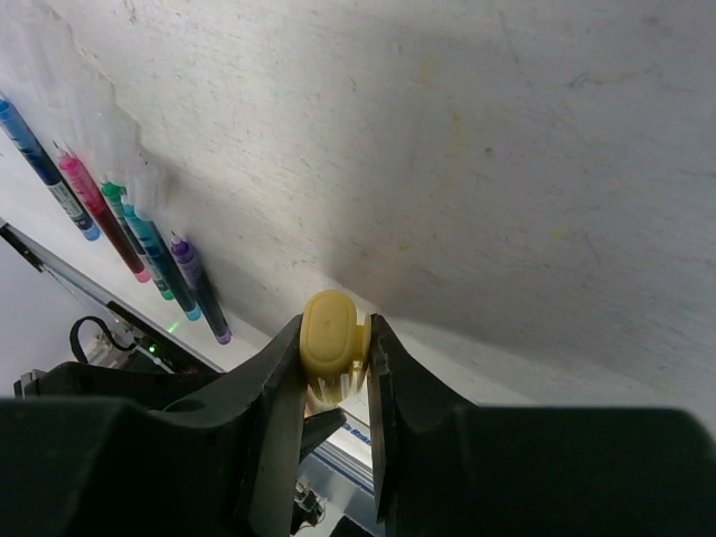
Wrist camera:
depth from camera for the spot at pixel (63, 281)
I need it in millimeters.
687 mm
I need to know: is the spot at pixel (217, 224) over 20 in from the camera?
no
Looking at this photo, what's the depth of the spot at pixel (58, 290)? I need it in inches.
28.9 in
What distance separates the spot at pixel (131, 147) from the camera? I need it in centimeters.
16.6 cm
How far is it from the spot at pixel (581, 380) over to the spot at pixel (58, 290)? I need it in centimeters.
83.7 cm
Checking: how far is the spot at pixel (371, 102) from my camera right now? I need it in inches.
3.5 in
